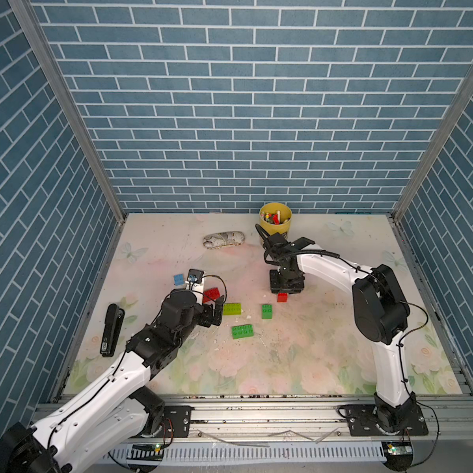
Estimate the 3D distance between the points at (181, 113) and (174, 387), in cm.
82.7
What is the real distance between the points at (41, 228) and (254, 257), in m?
0.670
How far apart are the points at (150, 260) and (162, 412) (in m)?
0.557
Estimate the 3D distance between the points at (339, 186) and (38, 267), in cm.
104.2
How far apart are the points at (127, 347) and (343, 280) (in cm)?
44.8
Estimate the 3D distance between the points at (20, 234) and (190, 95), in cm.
60.0
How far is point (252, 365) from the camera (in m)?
0.848
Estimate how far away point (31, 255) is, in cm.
74.9
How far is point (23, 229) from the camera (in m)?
0.727
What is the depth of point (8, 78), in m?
0.679
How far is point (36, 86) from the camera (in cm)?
78.5
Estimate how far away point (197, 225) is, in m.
1.209
